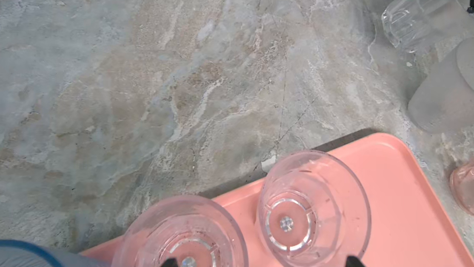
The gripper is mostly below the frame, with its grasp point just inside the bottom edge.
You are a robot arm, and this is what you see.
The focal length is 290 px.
Prompt: I need to line up with the salmon-pink tray at x=419, y=258. How far sideways? A rough figure will do. Spell it out.
Response: Right: sixteen centimetres

Prompt: Robot self-check: advance 7 centimetres in gripper direction; still short of the salmon-pink tray at x=419, y=258?
Response: Yes

